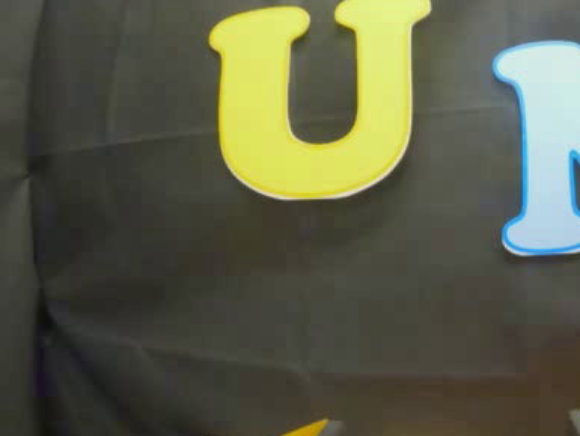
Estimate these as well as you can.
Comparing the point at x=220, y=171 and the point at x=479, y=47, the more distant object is the point at x=220, y=171.
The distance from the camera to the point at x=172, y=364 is 0.841 metres.
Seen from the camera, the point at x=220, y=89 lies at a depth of 0.842 metres.
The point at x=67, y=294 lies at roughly 0.964 metres from the camera.
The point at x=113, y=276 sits 0.904 metres from the camera.
